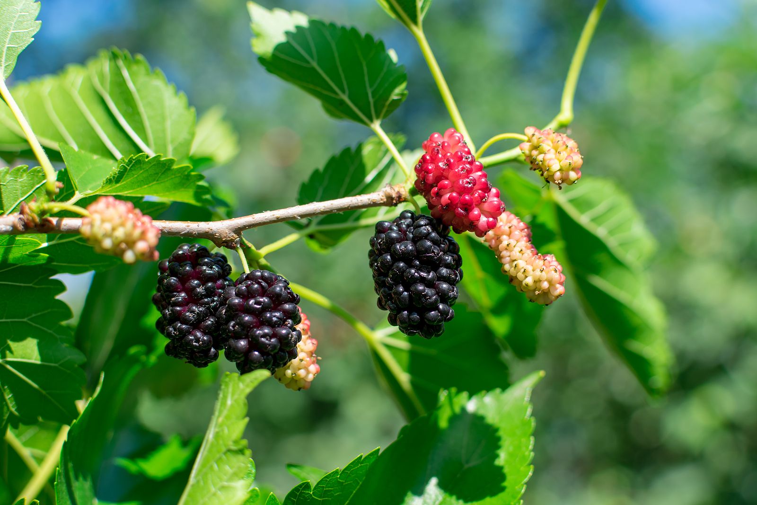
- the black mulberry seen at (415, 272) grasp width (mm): 16
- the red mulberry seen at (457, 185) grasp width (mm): 12
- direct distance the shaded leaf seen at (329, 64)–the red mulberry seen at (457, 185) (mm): 49
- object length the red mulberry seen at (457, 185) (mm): 20
